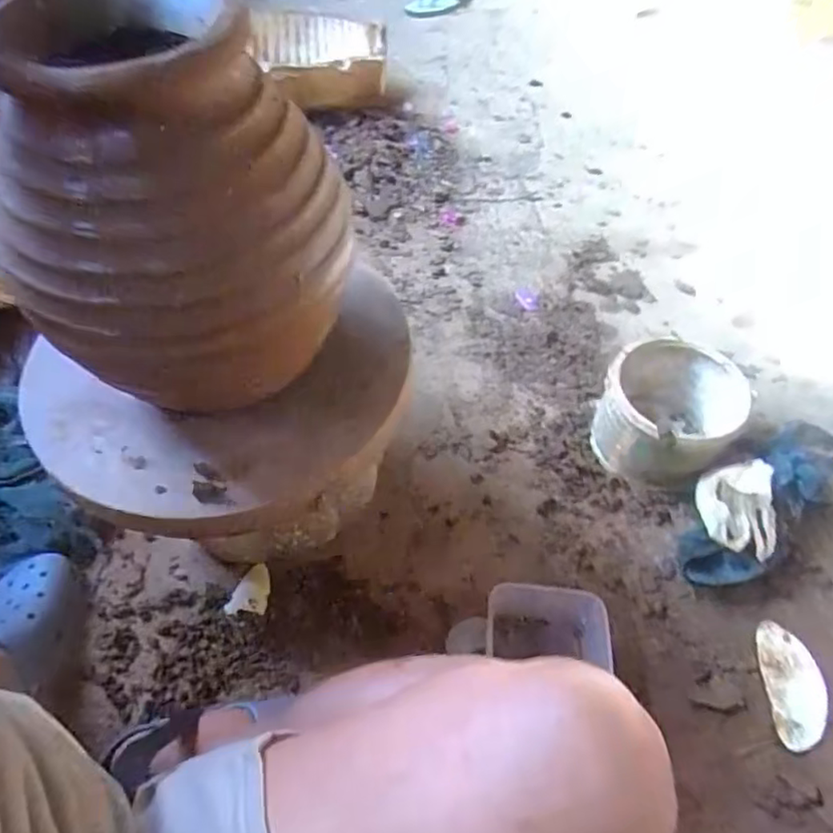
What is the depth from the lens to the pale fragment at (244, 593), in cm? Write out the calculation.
Edge pixels: (265, 564), (233, 615)
Actual size across the line of sight ≈ 7.7 cm
Size in the image = √((265 − 233)² + (615 − 564)²) = 60 px
Focal length ≈ 620 px
Depth = focal length × actual size ÷ size in the image = 620 × 7.7 ÷ 60 = 79.6 cm
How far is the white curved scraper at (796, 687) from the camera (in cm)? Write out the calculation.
Edge pixels: (770, 620), (805, 752)
Actual size across the line of sight ≈ 16.0 cm
Size in the image = √((805 − 770)² + (752 − 620)²) = 137 px
Depth = focal length × actual size ÷ size in the image = 620 × 16.0 ÷ 137 = 72.4 cm
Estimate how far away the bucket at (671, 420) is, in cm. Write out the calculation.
Edge pixels: (594, 411), (750, 411)
Actual size across the line of sight ≈ 22.0 cm
Size in the image = 750 − 594 = 156 px
Depth = focal length × actual size ÷ size in the image = 620 × 22.0 ÷ 156 = 87.4 cm
